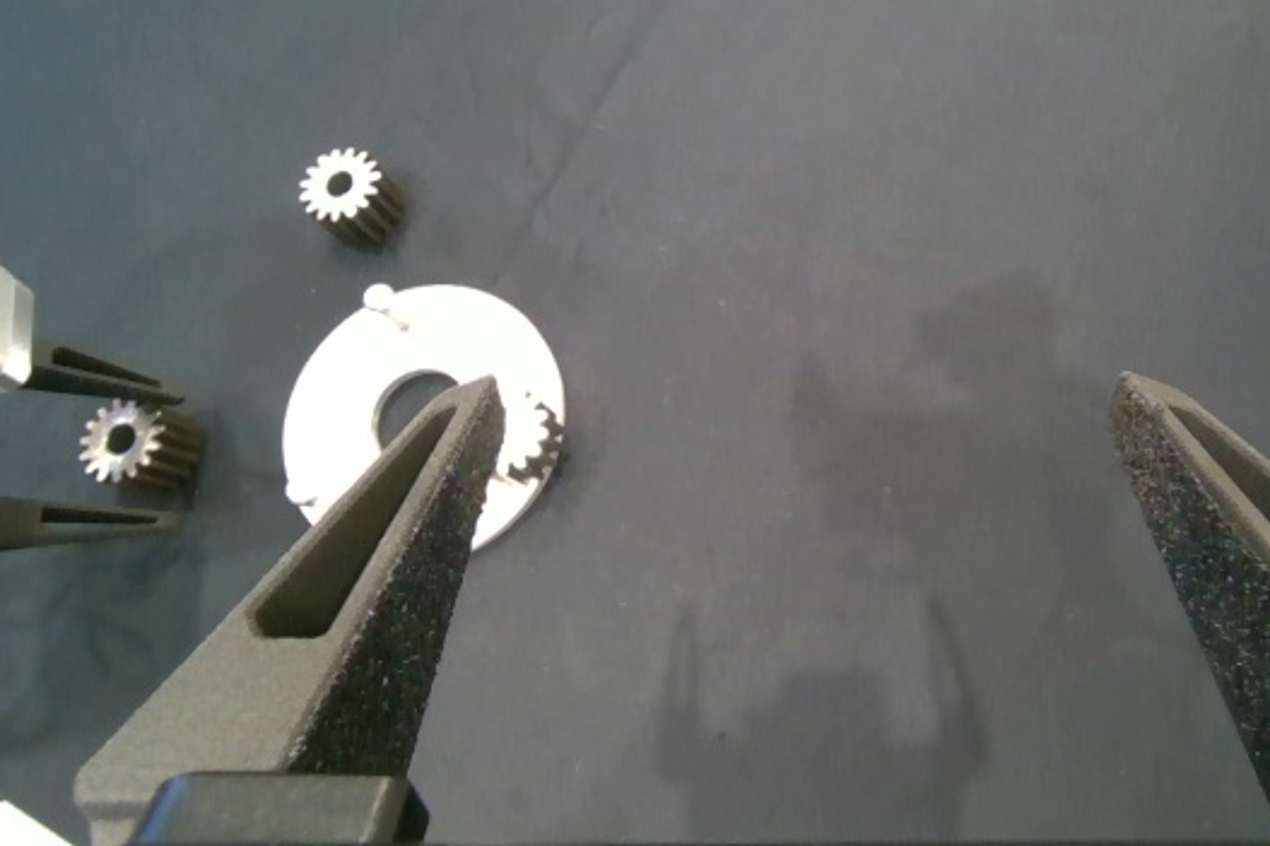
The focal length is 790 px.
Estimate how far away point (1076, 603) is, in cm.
33.0
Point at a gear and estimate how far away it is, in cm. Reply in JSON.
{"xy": [350, 194], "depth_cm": 39.7}
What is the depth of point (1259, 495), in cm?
9.7
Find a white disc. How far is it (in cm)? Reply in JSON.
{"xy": [430, 329], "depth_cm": 38.8}
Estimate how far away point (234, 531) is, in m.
0.381
